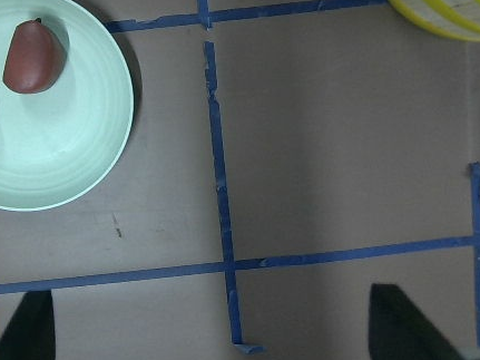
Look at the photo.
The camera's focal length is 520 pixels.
The gripper must shift which way to line up with the plate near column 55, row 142, left or right?

left

How far forward, along the gripper's axis, is the plate from the tips of the jaws? [centimetres] No need to be exact. Spell it out.

thirty-two centimetres

